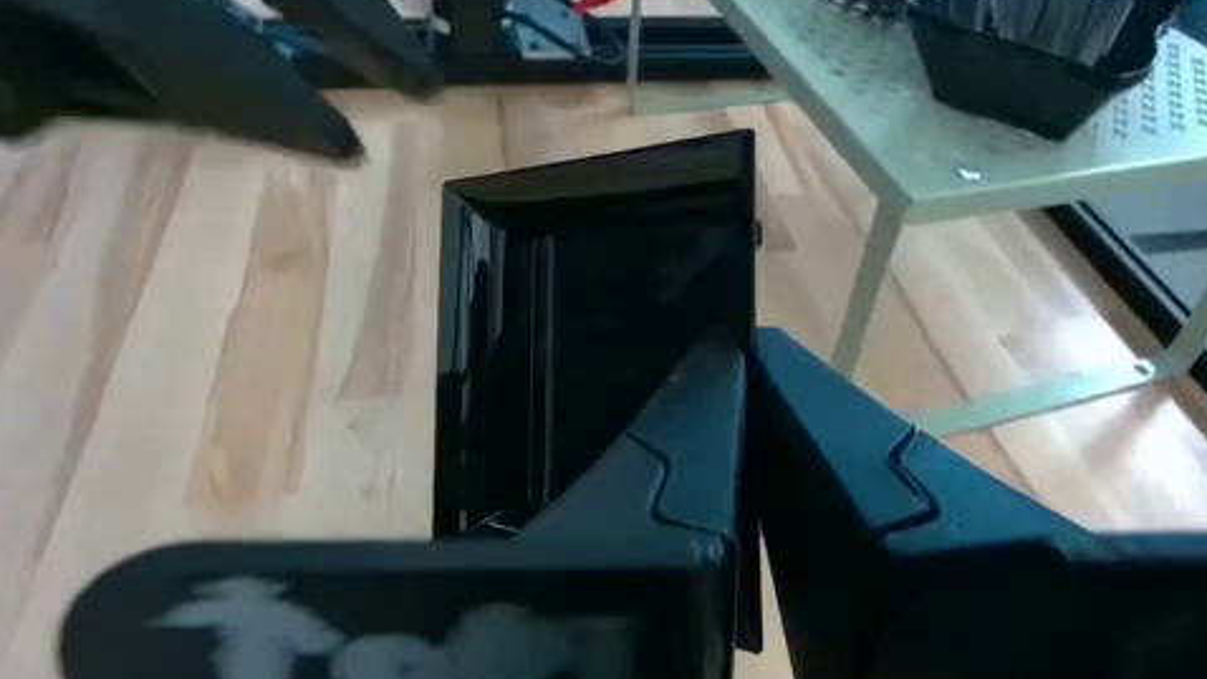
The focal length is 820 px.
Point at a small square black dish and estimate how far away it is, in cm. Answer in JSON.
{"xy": [1036, 21], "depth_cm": 36.8}
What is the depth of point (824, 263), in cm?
48.4
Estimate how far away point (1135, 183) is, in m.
0.31
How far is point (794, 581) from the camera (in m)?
0.08
